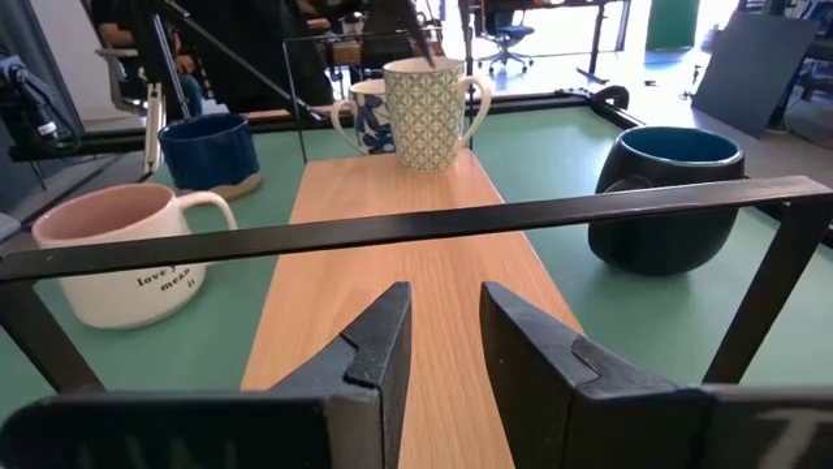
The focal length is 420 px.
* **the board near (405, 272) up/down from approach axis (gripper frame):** 74 millimetres down
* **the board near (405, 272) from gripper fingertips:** 189 millimetres
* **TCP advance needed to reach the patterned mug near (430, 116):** 356 millimetres
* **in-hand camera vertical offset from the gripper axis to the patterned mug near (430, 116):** 15 millimetres up
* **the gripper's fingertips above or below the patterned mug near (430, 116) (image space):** below
